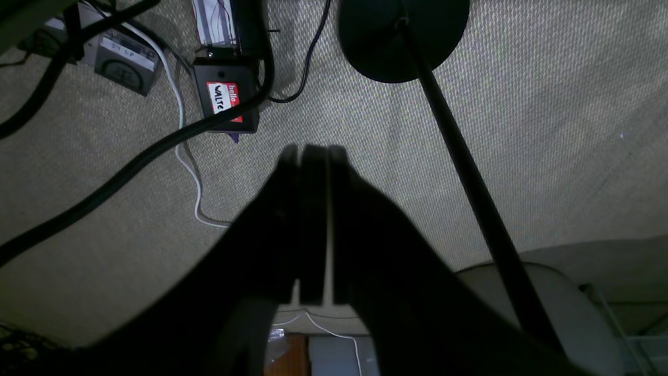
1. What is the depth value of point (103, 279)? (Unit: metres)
~1.002 m.
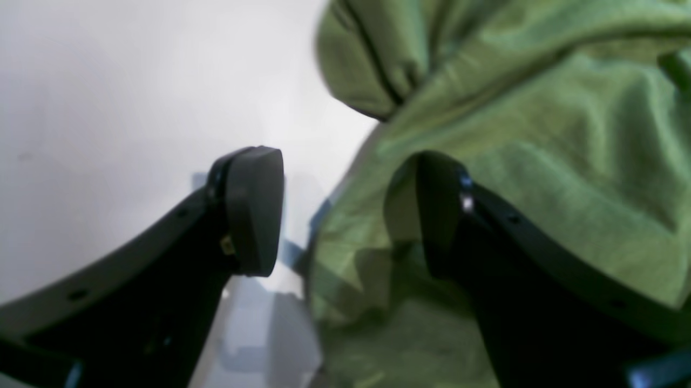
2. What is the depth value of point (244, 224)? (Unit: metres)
~0.081 m.
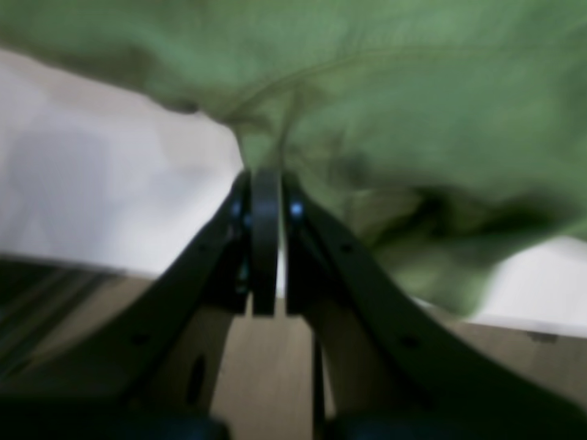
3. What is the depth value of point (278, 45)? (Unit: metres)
~0.138 m.
